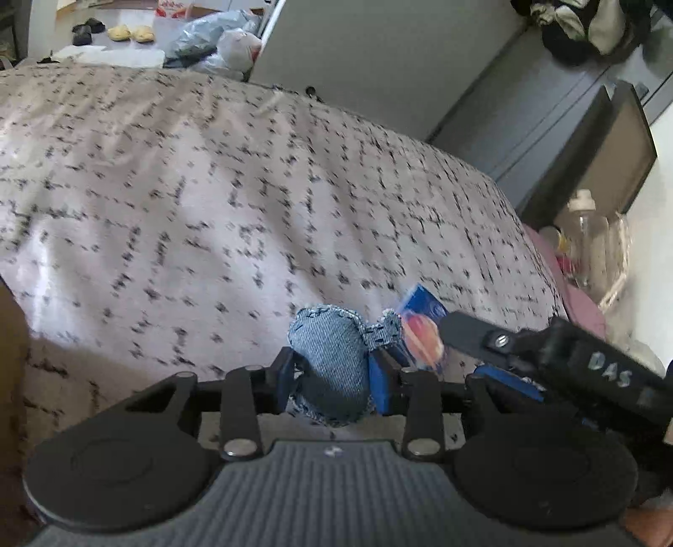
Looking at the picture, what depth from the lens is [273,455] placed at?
2.27 inches

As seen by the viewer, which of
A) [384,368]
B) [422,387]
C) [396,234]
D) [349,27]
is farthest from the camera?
[349,27]

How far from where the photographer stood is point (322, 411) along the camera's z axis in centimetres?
13.1

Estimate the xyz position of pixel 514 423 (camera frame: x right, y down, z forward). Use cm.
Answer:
(4.4, 3.5, 6.2)

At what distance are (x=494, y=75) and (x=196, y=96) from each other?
4.529 feet

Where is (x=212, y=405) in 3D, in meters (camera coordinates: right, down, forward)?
(-0.038, 0.039, 0.089)

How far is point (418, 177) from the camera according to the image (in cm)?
35.3

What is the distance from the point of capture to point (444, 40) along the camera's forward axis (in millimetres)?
963

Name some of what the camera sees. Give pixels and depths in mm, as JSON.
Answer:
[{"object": "bed", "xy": [210, 189], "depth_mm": 216}]

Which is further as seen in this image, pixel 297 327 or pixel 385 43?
pixel 385 43

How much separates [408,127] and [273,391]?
155.1 centimetres

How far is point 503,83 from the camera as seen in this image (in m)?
1.005

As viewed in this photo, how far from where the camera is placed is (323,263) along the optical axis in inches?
8.97

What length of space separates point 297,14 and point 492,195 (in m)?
1.028

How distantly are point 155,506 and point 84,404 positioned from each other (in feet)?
0.380

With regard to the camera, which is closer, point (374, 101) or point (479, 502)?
point (479, 502)

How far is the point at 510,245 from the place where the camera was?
370 mm

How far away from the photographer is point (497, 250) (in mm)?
355
